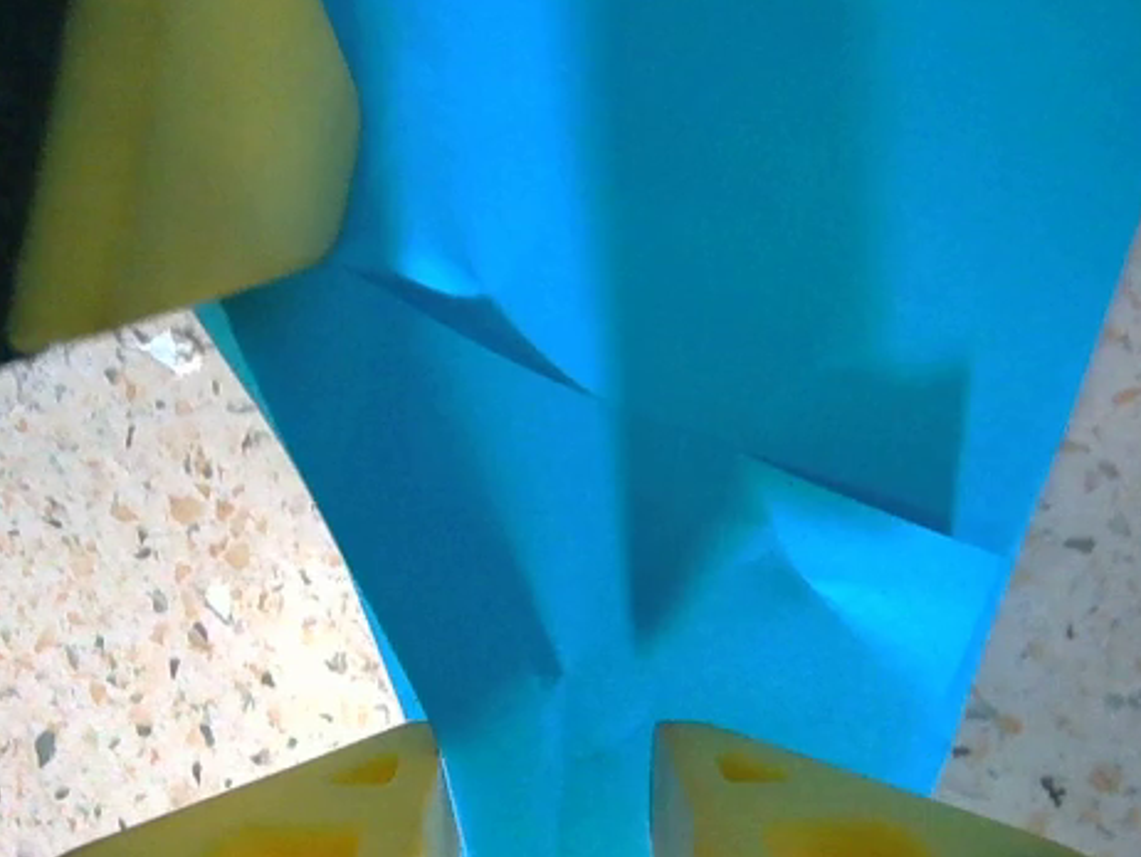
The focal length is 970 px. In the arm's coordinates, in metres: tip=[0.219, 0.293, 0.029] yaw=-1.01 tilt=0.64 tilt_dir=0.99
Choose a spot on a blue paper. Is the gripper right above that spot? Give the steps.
Blue paper: at (670, 379)
Spot straight below the gripper: (590, 741)
Error right in the image: about 0.011 m
Error up in the image: about 0.039 m
Image right, in the arm's axes = (cos(yaw), sin(yaw)) = (cos(-1.01), sin(-1.01)) = (0.532, -0.847)
Image up, in the arm's axes = (-sin(yaw), cos(yaw)) = (0.847, 0.532)
Move = error right * image right + error up * image up = 0.011 * (0.532, -0.847) + 0.039 * (0.847, 0.532) = (0.039, 0.011) m
Target = tip + move = (0.219, 0.293) + (0.039, 0.011) = (0.258, 0.304) m
Distance to move = sqrt(0.039^2 + 0.011^2) = 0.041 m
Lined up (within 0.02 m)? 0.041 >= 0.02, so no
